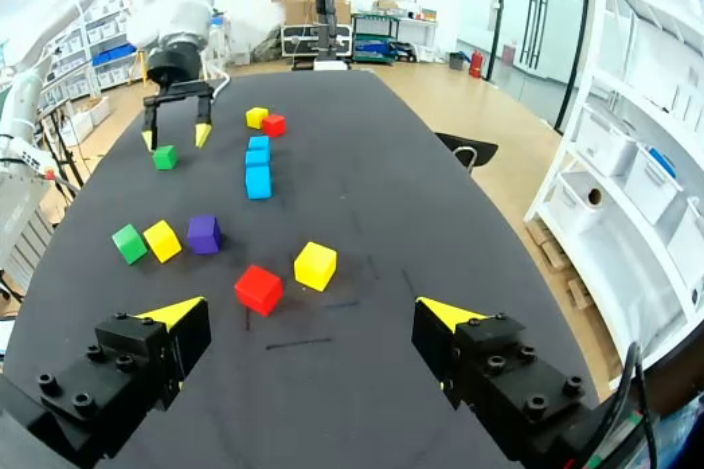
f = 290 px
[request] How broad is the yellow cube at pixel x=317, y=260? Give it in cm. A rough figure will do.
[reply] 4 centimeters.
[request] What is the distance between the camera and the red cube at pixel x=261, y=286? Give it in cm. A rough figure will do.
[reply] 24 centimeters.
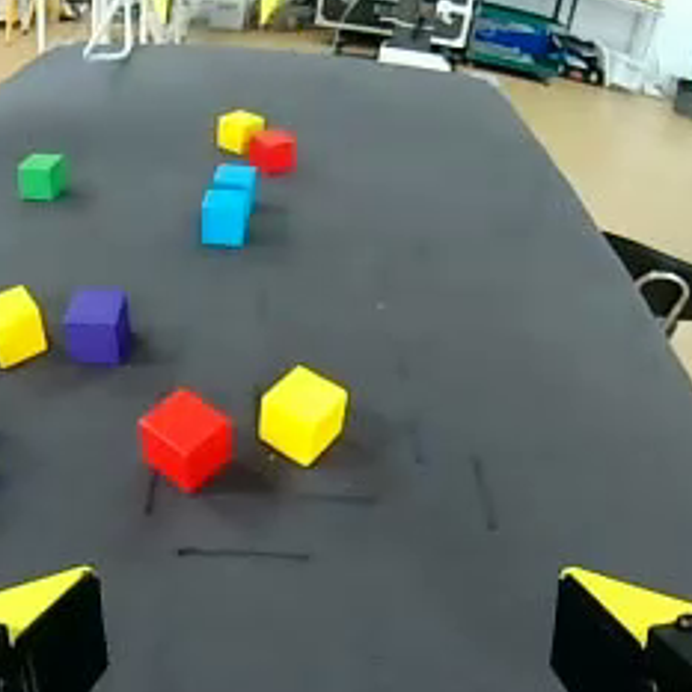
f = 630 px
[request] How broad is the red cube at pixel x=185, y=432? Give it in cm. A rough figure will do.
[reply] 4 centimeters.
[request] What is the distance between the camera and the yellow cube at pixel x=304, y=411? Give it in cm. A rough figure will do.
[reply] 29 centimeters.
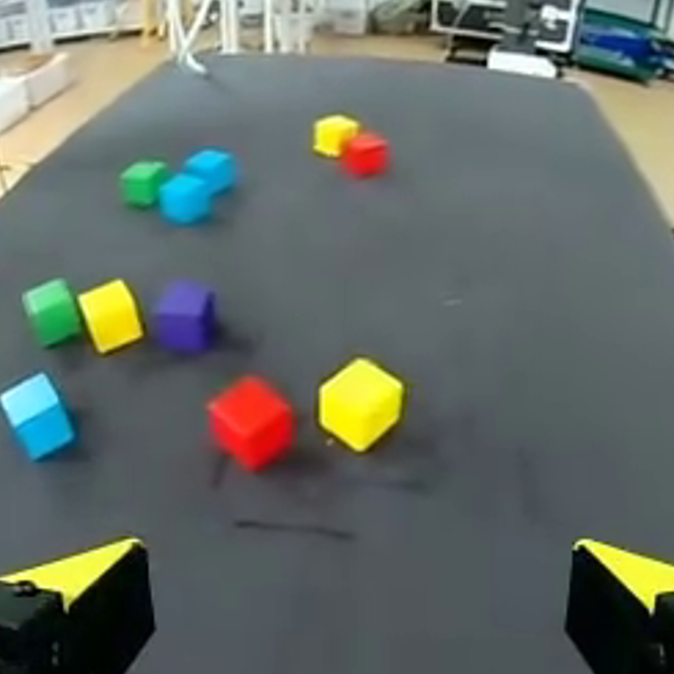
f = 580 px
[request] What is the distance between the camera and the blue cube at pixel x=37, y=414? Give it in cm. A rough figure will do.
[reply] 27 centimeters.
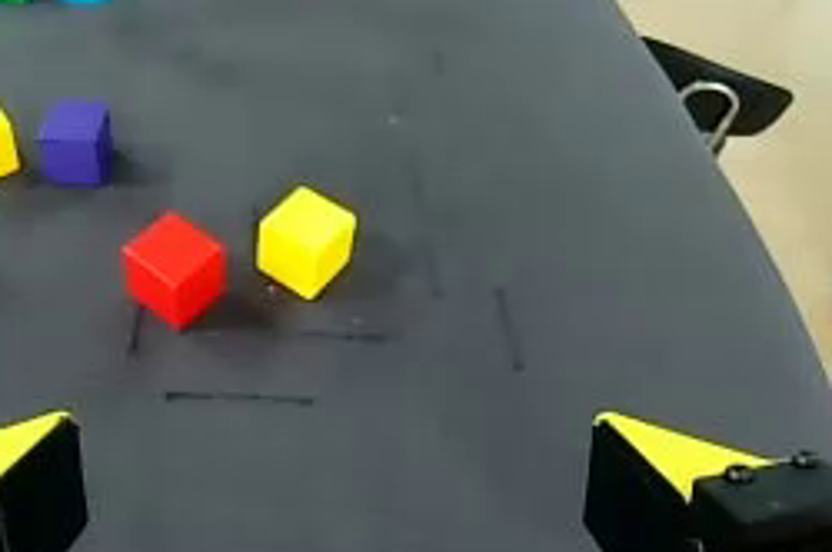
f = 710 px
[request] What is the distance between the camera and the yellow cube at pixel x=307, y=237? Give it in cm. A rough figure will do.
[reply] 29 centimeters.
